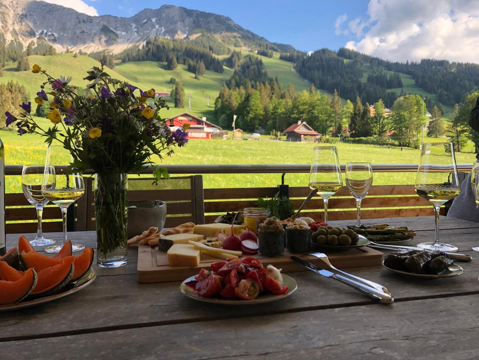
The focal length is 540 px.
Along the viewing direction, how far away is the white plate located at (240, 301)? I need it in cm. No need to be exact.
approx. 78 centimeters
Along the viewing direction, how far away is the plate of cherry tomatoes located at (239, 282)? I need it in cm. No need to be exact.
approx. 81 centimeters
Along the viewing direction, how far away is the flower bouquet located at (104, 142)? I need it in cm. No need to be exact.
approx. 100 centimeters
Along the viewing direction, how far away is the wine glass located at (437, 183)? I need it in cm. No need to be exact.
approx. 108 centimeters
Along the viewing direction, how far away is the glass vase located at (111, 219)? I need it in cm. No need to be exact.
approx. 100 centimeters
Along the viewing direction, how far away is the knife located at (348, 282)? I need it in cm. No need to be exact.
approx. 87 centimeters
